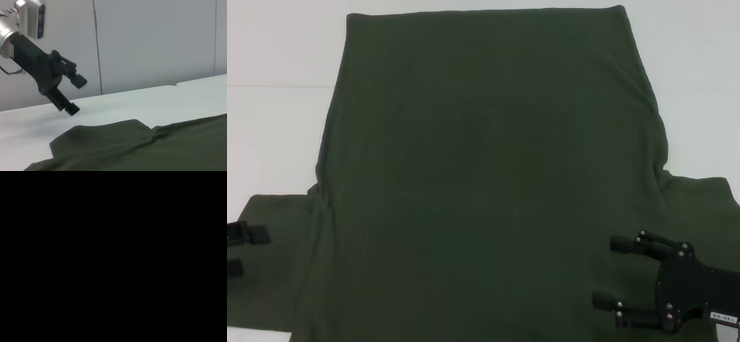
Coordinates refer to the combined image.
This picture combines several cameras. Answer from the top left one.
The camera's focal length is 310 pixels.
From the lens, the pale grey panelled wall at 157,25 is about 913 mm away.
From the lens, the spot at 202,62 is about 986 mm away.
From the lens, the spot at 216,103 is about 708 mm away.
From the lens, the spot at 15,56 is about 581 mm away.
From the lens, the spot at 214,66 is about 1003 mm away.
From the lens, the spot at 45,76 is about 569 mm away.
